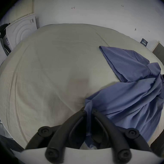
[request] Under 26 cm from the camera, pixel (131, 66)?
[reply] yes
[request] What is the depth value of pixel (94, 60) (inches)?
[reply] The depth is 6.6 in.
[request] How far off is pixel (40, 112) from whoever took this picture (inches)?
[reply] It's roughly 3.9 in from the lens.
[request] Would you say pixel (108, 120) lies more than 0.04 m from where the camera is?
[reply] yes
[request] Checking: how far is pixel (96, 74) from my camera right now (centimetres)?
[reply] It's about 14.6 cm away.
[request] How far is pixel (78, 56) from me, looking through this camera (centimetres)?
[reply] Estimated at 17.2 cm.
